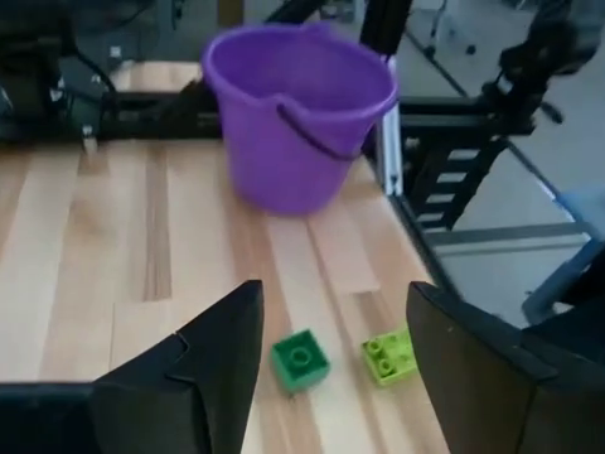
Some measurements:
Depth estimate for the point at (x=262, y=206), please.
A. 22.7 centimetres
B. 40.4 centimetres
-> B
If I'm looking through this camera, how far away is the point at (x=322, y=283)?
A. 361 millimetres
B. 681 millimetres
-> A
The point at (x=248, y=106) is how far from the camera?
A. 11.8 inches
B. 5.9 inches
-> A
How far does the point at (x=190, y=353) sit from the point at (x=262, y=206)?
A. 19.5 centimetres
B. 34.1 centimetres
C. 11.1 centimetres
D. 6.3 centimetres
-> B
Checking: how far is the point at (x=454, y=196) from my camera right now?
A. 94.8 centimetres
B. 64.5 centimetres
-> B
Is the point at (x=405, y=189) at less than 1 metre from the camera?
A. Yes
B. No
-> A
